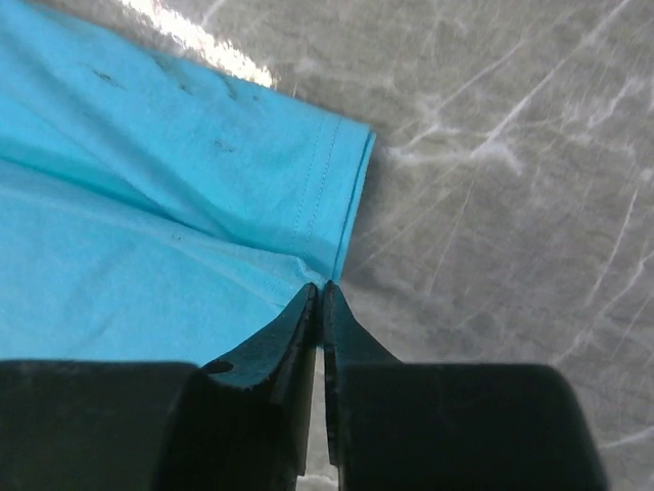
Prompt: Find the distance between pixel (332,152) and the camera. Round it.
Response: 0.17 m

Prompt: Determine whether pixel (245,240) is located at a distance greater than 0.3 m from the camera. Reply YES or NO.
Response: NO

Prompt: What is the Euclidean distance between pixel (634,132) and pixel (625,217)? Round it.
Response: 0.04 m

